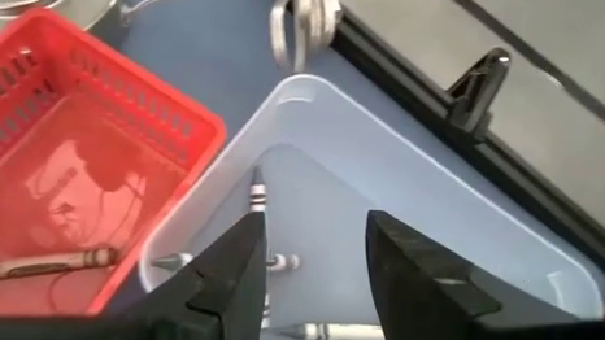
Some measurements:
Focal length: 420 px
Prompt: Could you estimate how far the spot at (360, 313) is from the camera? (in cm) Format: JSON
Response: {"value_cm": 23.7}

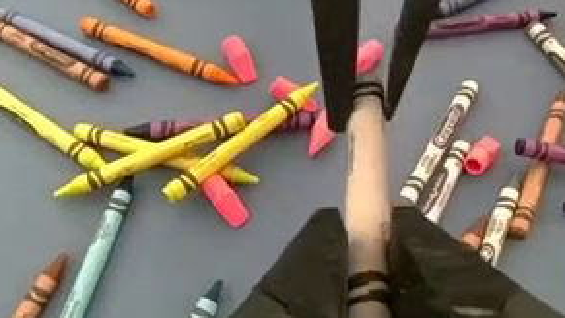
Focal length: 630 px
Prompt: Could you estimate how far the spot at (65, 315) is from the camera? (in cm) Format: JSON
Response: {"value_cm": 25.8}

